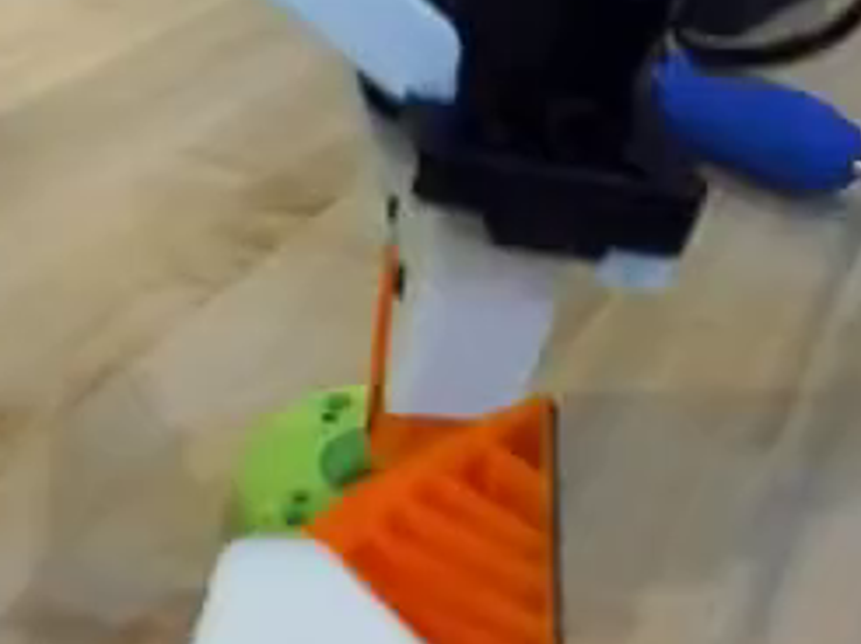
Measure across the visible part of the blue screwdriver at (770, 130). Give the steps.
Actual size ≈ 4.4 cm
Edges: (752, 176), (787, 88)
Apparent size = √((787 - 752)² + (176 - 88)²) = 95 px
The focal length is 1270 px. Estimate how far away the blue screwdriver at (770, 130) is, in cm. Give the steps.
Depth = focal length × actual size / apparent size = 1270 × 4.4 / 95 = 58.8 cm
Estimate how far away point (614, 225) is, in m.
0.274
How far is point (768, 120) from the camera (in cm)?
60.2
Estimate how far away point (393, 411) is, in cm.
30.8
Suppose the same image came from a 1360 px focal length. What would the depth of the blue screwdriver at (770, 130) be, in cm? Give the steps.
Depth = focal length × actual size / apparent size = 1360 × 4.4 / 95 = 63.0 cm
